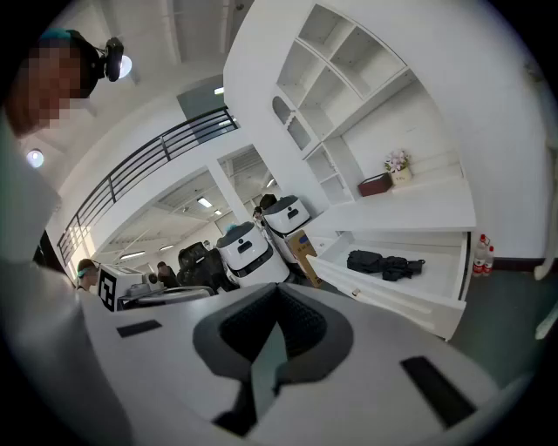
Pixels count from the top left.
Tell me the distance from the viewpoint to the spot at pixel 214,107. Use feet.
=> Maybe 7.8 ft.
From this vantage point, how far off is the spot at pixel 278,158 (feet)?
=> Somewhere near 6.3 ft.
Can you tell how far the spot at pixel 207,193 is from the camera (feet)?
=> It's about 11.5 ft away.
